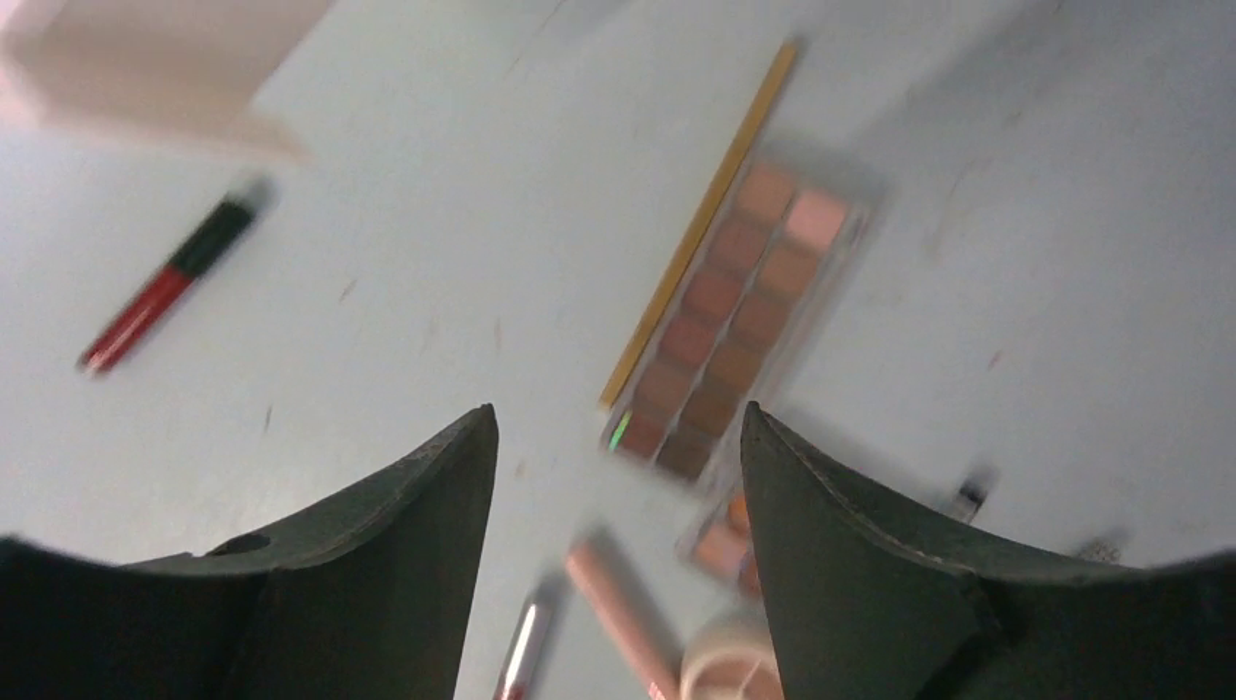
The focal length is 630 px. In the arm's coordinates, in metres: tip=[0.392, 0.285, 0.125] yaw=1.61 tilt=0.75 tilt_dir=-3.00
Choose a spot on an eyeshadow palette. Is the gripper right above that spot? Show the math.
Eyeshadow palette: pixel (783, 234)
Going straight down, the gripper lands at: (644, 355)
Error right in the picture ~ 0.053 m
Error up in the picture ~ 0.048 m
Picture right, in the arm's axes = (cos(yaw), sin(yaw)) = (cos(1.61), sin(1.61)) = (-0.039, 0.999)
Picture up, in the arm's axes = (-sin(yaw), cos(yaw)) = (-0.999, -0.039)
Move = error right * picture right + error up * picture up = 0.053 * (-0.039, 0.999) + 0.048 * (-0.999, -0.039) = (-0.050, 0.051) m
Goal = tip + move = (0.392, 0.285) + (-0.050, 0.051) = (0.342, 0.336) m
Distance to move = sqrt((-0.050)**2 + 0.051**2) = 0.071 m
Lined up (within 0.02 m)? 0.071 >= 0.02, so no
